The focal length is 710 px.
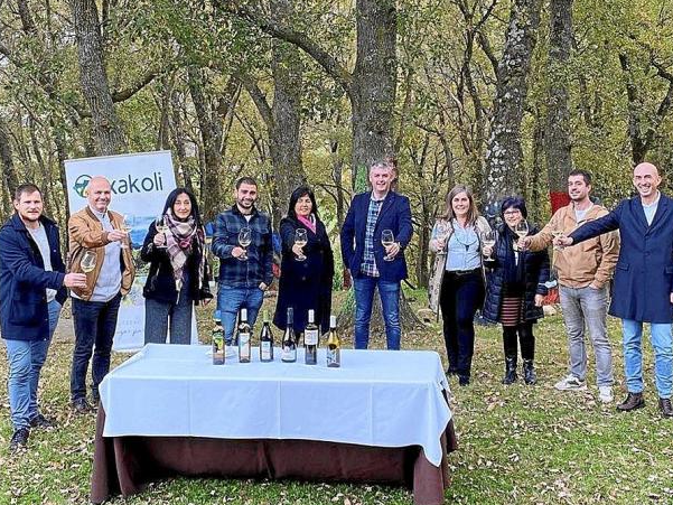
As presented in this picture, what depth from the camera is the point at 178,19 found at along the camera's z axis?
26.0ft

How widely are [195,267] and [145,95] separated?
987 cm

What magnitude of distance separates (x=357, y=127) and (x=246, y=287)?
3.44m

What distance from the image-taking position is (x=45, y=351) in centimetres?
551

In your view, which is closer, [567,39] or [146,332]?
[146,332]

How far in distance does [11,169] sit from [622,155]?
1554 centimetres

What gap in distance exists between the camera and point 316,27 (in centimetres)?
970

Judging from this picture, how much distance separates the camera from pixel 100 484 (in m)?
4.11

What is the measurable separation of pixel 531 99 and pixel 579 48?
4.64ft

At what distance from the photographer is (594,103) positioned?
18127 mm

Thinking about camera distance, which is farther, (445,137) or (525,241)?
(445,137)

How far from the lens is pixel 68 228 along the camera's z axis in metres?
5.46

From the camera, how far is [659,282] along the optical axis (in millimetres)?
5381

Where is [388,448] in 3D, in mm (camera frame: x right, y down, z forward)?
(292, 1110, 4023)

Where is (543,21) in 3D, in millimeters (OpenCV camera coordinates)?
(4511, -5022, 15439)

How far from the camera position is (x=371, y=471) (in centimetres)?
411

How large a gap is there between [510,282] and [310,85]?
17.4ft

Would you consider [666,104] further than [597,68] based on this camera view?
Yes

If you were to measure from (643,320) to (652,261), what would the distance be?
18.1 inches

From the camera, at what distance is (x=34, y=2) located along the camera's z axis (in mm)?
17525

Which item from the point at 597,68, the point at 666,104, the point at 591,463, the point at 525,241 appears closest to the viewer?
the point at 591,463

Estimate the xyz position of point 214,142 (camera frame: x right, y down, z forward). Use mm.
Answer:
(-2844, -2557, 16556)

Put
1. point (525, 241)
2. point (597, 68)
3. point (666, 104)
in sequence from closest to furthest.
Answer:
point (525, 241)
point (597, 68)
point (666, 104)
